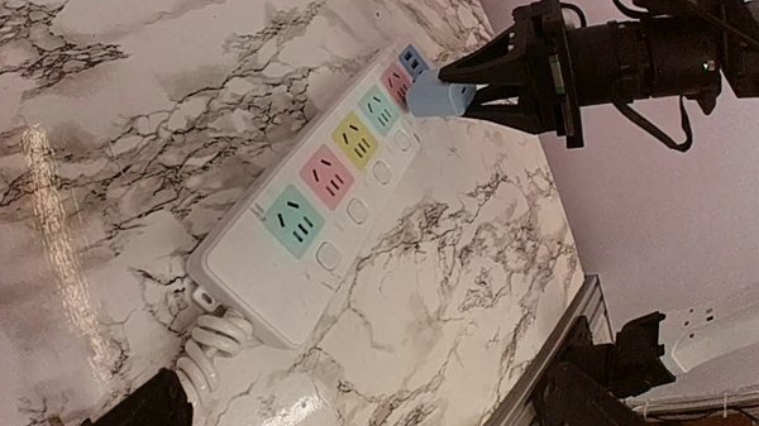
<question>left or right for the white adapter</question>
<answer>Looks like left.</answer>
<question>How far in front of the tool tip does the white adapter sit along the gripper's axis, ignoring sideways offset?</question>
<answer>Approximately 0.129m.</answer>
